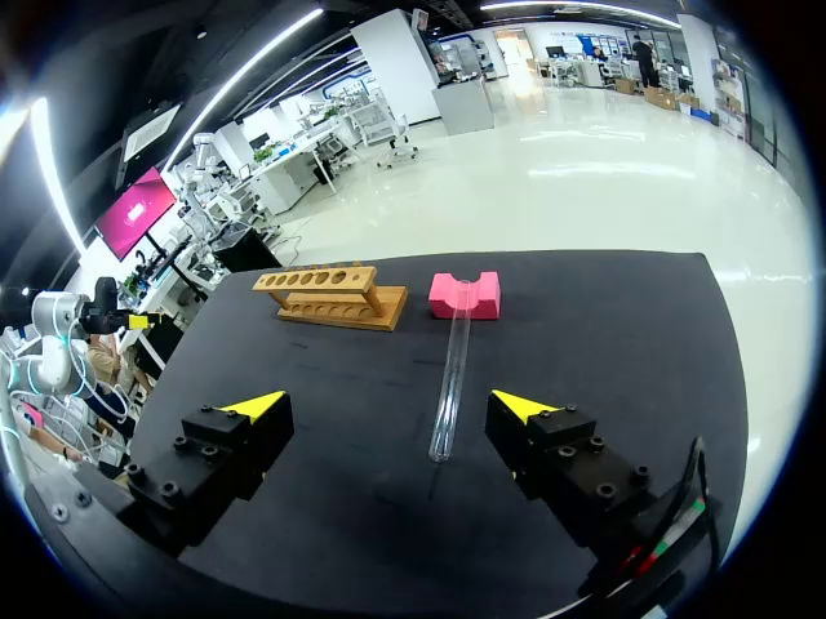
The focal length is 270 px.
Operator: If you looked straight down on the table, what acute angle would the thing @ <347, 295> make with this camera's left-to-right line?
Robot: 16 degrees.
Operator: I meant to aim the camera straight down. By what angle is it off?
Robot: 44 degrees.
